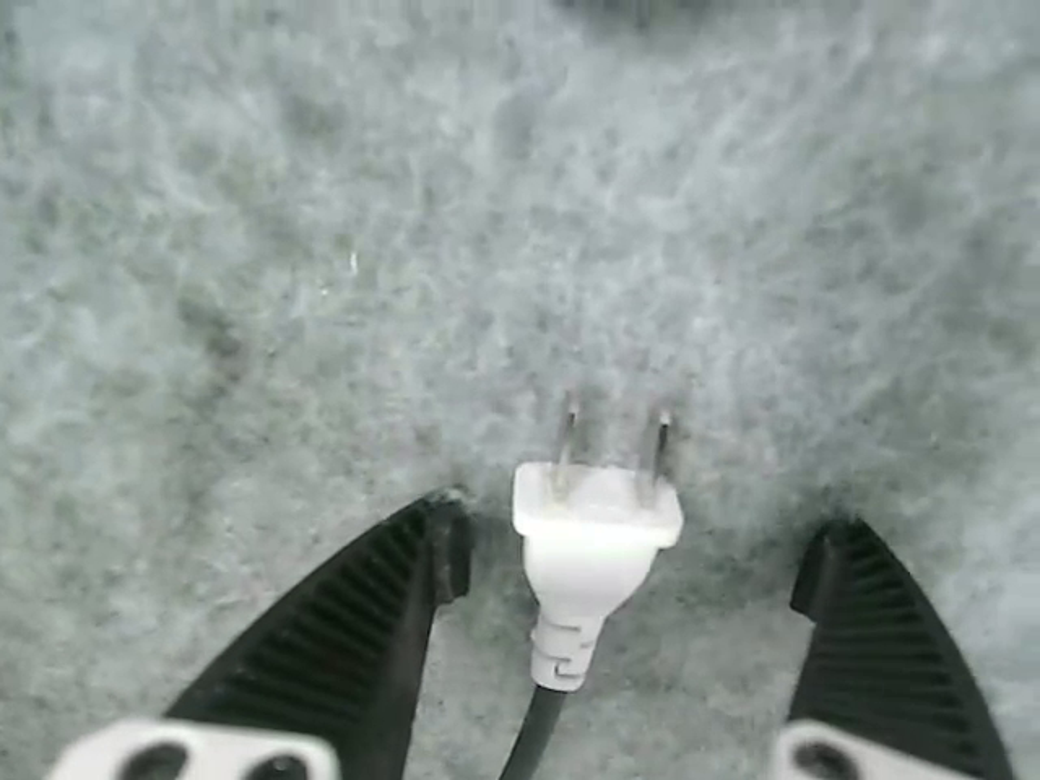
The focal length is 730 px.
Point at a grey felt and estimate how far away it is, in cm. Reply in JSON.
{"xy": [322, 242], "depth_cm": 9.8}
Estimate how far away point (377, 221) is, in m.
0.097
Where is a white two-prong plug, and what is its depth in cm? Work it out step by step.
Pixel: (593, 527)
Edges: (524, 553), (680, 534)
Size in the image = √((680 − 524)² + (553 − 534)²) = 157 px
Physical size ≈ 2.3 cm
Distance from the camera = focal length × physical size ÷ size in the image = 730 × 2.3 ÷ 157 = 10.7 cm
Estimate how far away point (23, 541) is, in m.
0.123
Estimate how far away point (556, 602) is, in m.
0.114
